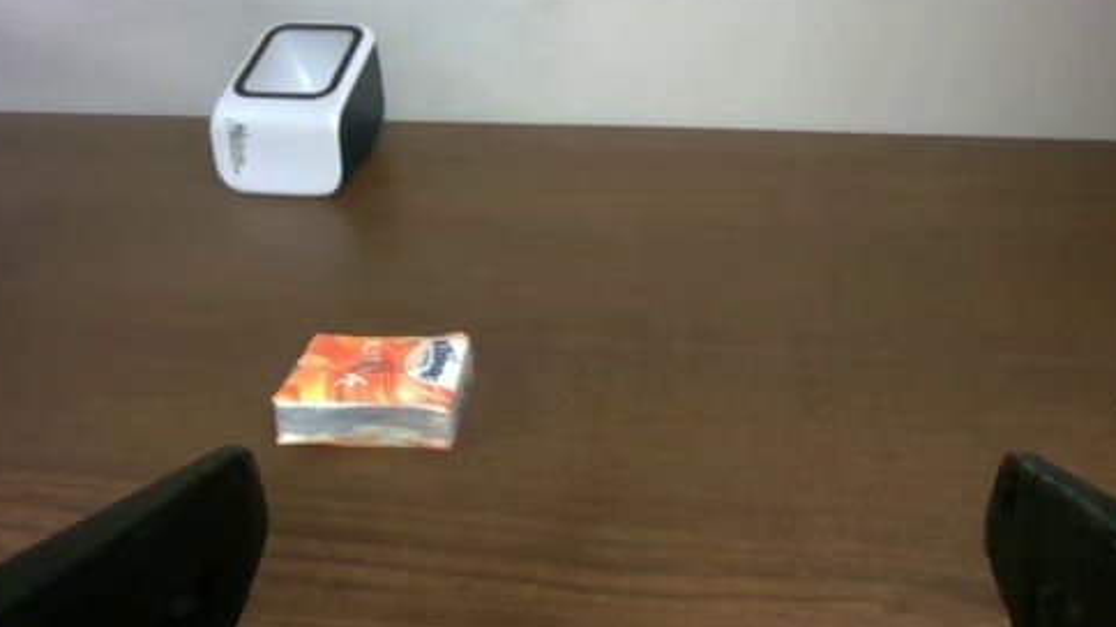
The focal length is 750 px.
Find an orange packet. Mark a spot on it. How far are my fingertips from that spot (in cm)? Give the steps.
Where the fingertips would meet: pixel (621, 488), depth ~ 9.5 cm
Orange packet: pixel (372, 388), depth ~ 31.0 cm
Ahead = object depth - fingertip depth = 31.0 - 9.5 = 21.5 cm
Right of the fingertips ~ -10.4 cm
Down from the fingertips ~ 3.8 cm
Straight-line distance = sqrt(ahead**2 + right**2 + down**2) = sqrt(21.5**2 + (-10.4)**2 + 3.8**2) = 24.2 cm
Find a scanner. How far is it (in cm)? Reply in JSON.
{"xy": [298, 107], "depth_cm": 49.2}
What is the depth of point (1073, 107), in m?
0.599
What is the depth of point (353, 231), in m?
0.483
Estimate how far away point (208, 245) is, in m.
0.469
